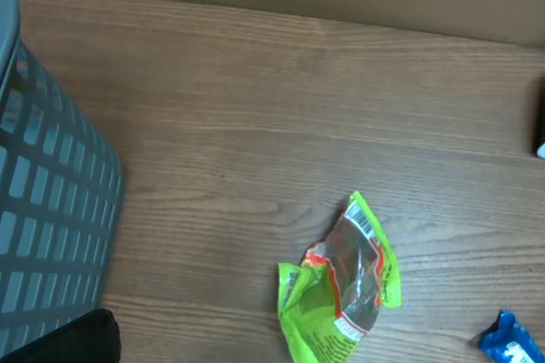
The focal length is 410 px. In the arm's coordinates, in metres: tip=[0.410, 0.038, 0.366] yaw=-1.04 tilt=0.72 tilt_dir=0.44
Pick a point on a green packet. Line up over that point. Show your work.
Green packet: at (336, 287)
Going straight down, the gripper lands at: (303, 307)
Error right in the image ≈ 0.032 m
Error up in the image ≈ 0.019 m
Image right, in the arm's axes = (cos(yaw), sin(yaw)) = (cos(-1.04), sin(-1.04)) = (0.506, -0.862)
Image up, in the arm's axes = (-sin(yaw), cos(yaw)) = (0.862, 0.506)
Move = error right × image right + error up × image up = 0.032 × (0.506, -0.862) + 0.019 × (0.862, 0.506) = (0.033, -0.018) m
Goal = tip + move = (0.410, 0.038) + (0.033, -0.018) = (0.443, 0.020) m
Distance to move = √(0.033² + (-0.018)²) = 0.038 m
Already lined up (within 0.02 m)? 0.038 ≥ 0.02, so no
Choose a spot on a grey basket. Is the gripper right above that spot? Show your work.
Grey basket: at (22, 172)
Going straight down, the gripper lands at: (303, 307)
Error right in the image ≈ -0.194 m
Error up in the image ≈ 0.088 m
Image right, in the arm's axes = (cos(yaw), sin(yaw)) = (cos(-1.04), sin(-1.04)) = (0.506, -0.862)
Image up, in the arm's axes = (-sin(yaw), cos(yaw)) = (0.862, 0.506)
Move = error right × image right + error up × image up = -0.194 × (0.506, -0.862) + 0.088 × (0.862, 0.506) = (-0.022, 0.212) m
Goal = tip + move = (0.410, 0.038) + (-0.022, 0.212) = (0.388, 0.250) m
Distance to move = √((-0.022)² + 0.212²) = 0.213 m
Lined up (within 0.02 m)? 0.213 ≥ 0.02, so no
